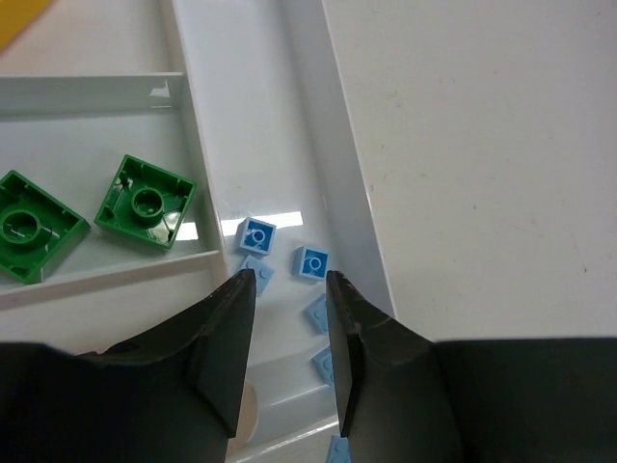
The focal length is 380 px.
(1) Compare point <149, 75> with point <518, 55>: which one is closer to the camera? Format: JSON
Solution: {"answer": "point <149, 75>"}
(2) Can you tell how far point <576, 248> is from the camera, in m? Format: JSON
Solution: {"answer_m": 0.305}
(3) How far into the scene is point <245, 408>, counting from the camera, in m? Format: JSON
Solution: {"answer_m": 0.152}
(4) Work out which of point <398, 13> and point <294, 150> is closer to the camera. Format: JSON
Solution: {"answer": "point <294, 150>"}
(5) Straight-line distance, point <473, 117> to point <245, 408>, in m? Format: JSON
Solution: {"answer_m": 0.252}
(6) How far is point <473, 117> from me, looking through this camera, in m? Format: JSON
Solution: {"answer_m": 0.280}
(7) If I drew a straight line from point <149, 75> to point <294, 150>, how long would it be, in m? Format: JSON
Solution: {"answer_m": 0.084}
